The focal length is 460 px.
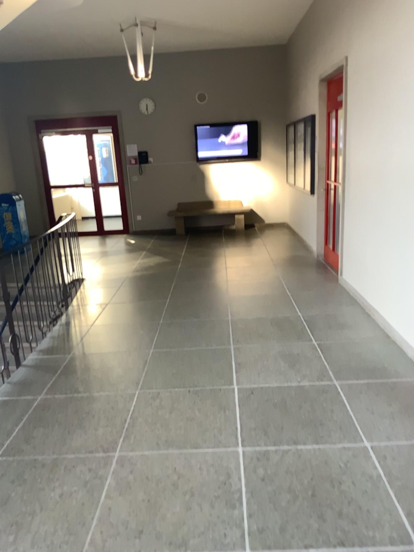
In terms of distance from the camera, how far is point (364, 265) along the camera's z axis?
4445mm

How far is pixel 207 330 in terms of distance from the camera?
13.9 ft

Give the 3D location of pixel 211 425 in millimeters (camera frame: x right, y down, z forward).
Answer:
(21, 912, 2764)

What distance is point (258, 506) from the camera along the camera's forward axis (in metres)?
2.12

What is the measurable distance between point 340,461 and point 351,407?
1.76 ft

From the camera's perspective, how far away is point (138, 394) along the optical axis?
10.3ft

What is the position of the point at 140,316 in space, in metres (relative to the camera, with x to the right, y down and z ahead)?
(-0.69, 0.43, 4.63)

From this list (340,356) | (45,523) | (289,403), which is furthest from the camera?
(340,356)

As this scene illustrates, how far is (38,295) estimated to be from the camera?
483 cm

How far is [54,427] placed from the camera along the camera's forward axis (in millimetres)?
2840

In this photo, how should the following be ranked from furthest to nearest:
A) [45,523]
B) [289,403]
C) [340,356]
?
[340,356] → [289,403] → [45,523]

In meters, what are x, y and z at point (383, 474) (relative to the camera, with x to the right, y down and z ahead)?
(0.87, 0.99, 2.26)

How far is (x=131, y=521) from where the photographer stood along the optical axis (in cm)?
207

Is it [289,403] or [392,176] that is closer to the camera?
[289,403]

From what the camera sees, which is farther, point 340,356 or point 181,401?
point 340,356

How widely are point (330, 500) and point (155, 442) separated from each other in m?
1.01

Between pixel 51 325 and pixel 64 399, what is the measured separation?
137 centimetres

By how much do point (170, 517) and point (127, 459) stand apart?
0.50 metres

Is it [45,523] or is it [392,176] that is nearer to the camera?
[45,523]

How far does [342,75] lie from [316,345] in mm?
2923

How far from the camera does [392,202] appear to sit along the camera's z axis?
146 inches

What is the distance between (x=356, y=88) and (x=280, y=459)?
3603mm

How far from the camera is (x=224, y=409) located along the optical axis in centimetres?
292
